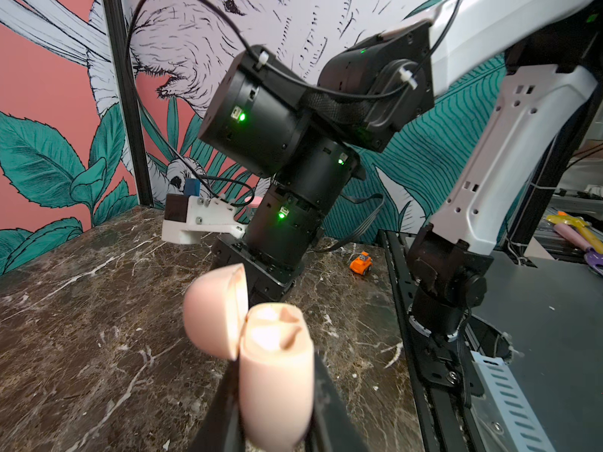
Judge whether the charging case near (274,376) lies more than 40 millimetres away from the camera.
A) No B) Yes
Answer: B
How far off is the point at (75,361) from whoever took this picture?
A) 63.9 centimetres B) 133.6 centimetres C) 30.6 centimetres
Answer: C
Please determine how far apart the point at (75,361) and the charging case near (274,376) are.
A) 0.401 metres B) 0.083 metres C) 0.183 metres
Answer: A
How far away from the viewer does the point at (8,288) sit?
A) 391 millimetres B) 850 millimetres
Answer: A
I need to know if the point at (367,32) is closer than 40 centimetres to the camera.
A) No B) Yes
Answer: A
